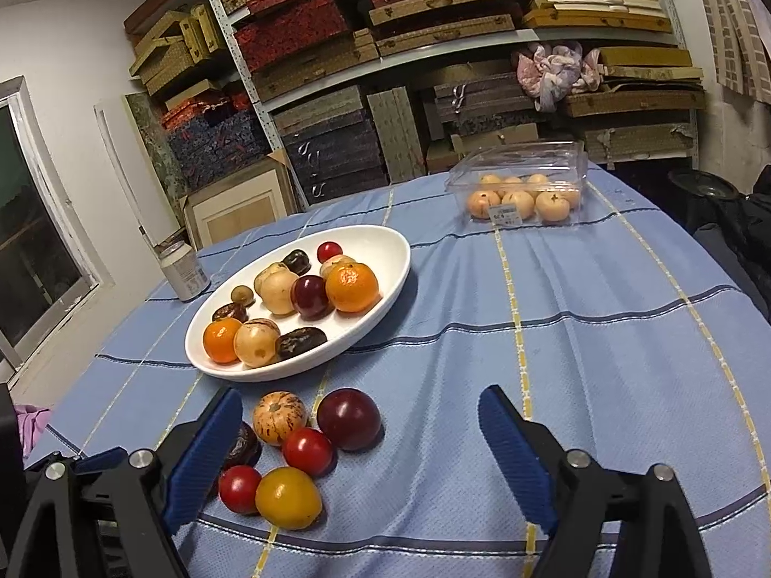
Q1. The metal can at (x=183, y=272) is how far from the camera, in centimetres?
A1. 49.7 centimetres

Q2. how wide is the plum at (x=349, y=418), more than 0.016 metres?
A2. yes

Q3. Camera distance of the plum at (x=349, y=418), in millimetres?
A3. 190 millimetres

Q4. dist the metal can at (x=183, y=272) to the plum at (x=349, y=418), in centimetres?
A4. 43.3 centimetres

